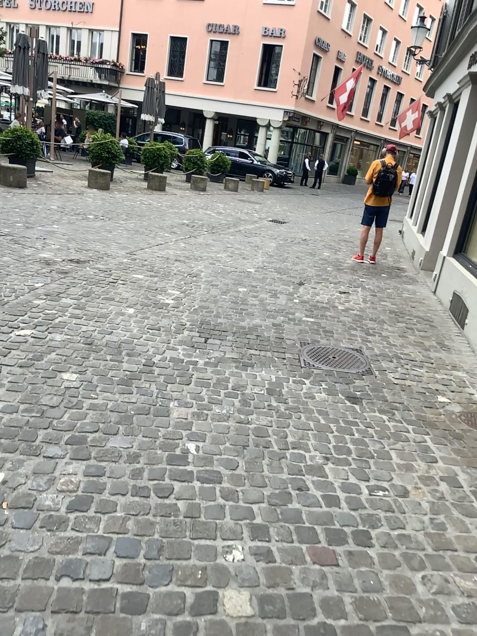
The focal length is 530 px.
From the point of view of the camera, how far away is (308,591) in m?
1.70

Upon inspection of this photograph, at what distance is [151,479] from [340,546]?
786mm

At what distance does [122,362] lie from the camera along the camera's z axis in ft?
10.7

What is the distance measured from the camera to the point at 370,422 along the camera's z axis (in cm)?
293

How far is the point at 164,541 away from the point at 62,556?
34cm

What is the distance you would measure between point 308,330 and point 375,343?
0.55 meters

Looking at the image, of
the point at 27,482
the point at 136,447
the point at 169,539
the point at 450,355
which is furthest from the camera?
the point at 450,355

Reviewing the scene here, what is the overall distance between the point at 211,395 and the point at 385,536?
1285 mm

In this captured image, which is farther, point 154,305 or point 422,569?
point 154,305

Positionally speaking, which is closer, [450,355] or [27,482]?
[27,482]

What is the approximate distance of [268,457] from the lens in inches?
96.7

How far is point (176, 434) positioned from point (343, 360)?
66.6 inches

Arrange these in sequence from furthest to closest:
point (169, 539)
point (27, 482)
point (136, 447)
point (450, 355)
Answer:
point (450, 355)
point (136, 447)
point (27, 482)
point (169, 539)

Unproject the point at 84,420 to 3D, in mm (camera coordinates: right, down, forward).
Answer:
(-742, 527, 2562)

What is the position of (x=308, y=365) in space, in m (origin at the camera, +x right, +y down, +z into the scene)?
(0.49, 0.37, 3.66)

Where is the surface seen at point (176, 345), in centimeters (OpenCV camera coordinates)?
(-43, 24, 368)

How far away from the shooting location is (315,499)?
2188 mm

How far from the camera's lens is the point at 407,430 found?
2.90 meters

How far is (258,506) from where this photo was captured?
2.09 meters

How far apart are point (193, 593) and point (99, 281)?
3683 mm

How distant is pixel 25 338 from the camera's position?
344 cm

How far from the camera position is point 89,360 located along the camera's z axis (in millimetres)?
3242

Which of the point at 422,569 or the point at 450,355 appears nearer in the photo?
the point at 422,569
